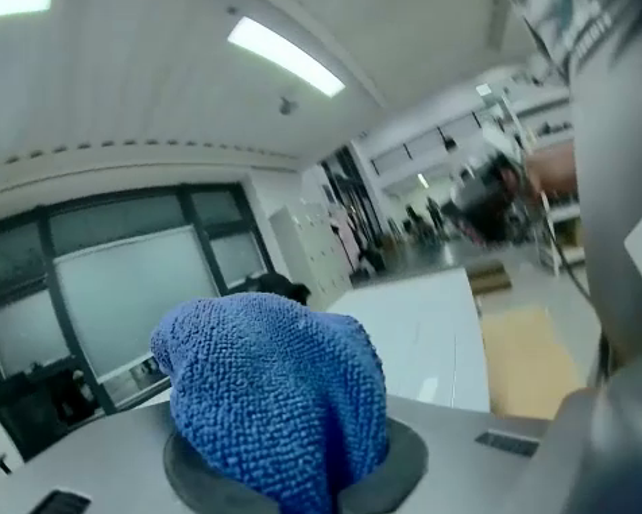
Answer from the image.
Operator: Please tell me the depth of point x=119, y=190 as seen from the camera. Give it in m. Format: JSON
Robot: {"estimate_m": 1.61}
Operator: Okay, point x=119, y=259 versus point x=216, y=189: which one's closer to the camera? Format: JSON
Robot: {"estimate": "point x=119, y=259"}
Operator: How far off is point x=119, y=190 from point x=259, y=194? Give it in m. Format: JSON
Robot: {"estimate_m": 1.87}
